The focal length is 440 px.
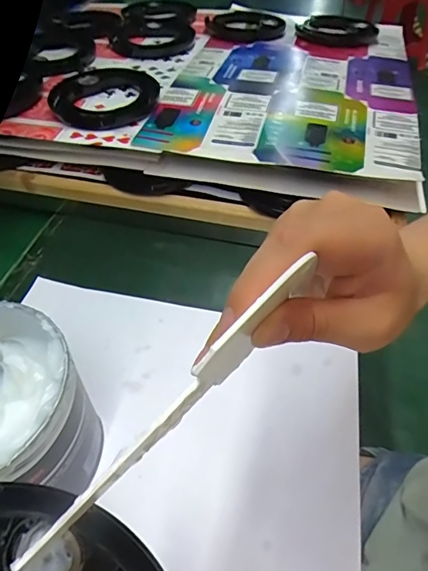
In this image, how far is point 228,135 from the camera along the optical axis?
0.479 m

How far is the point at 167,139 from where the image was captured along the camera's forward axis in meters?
0.476

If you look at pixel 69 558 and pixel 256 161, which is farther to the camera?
pixel 256 161

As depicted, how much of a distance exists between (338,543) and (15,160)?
0.505 m

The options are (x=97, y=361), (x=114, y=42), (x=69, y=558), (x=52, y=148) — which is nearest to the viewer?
(x=69, y=558)

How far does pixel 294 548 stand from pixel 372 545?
0.481ft

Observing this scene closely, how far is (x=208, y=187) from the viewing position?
1.579ft

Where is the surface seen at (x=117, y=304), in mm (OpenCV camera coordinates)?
(-95, 19, 429)

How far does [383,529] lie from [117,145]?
0.458 metres

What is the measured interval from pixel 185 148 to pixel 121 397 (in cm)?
26.3

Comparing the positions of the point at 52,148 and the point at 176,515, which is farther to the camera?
the point at 52,148

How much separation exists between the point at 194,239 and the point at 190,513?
0.942ft

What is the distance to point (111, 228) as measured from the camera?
511 millimetres

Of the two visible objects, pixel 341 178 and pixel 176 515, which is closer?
pixel 176 515

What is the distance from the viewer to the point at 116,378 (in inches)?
14.94

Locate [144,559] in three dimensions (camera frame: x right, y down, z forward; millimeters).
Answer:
(-29, 114, 184)

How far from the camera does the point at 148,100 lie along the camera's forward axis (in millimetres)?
521

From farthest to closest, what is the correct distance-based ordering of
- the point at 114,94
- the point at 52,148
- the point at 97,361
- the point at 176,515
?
the point at 114,94 > the point at 52,148 > the point at 97,361 > the point at 176,515

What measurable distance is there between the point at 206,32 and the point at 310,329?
653mm

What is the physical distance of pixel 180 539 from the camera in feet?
0.942

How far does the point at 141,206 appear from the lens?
488 millimetres

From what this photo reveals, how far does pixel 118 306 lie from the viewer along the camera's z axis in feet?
1.401

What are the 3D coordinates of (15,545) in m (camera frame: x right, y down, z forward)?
(-0.074, 0.096, 0.164)
